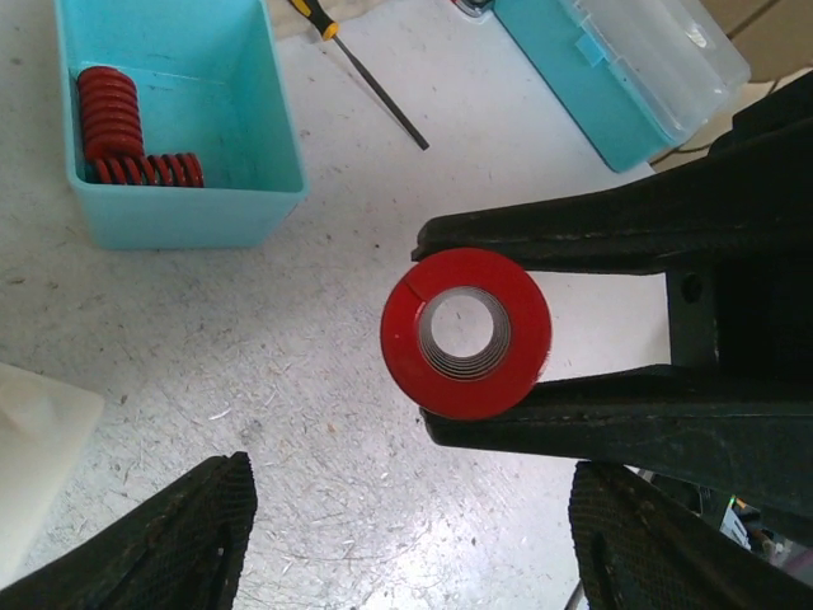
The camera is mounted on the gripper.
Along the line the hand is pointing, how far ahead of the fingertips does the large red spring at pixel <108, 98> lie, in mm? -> 221 millimetres
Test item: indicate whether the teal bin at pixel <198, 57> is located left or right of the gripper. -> Left
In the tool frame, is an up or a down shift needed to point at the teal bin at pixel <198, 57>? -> Up
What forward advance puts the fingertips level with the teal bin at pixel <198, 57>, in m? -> 0.287 metres
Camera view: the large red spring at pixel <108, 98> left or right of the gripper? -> Left
